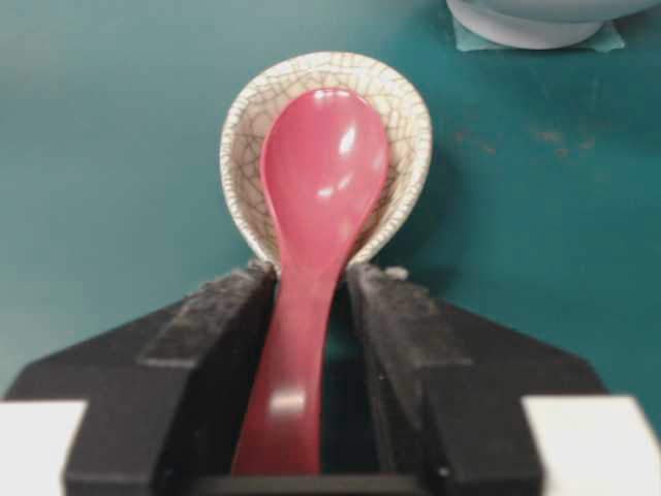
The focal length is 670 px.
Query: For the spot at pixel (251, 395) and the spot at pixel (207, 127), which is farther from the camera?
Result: The spot at pixel (207, 127).
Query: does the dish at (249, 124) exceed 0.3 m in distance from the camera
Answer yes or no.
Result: No.
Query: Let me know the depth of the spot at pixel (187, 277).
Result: 0.200 m.
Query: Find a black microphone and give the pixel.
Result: Not in this picture.
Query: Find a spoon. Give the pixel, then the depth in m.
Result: (322, 166), 0.203 m
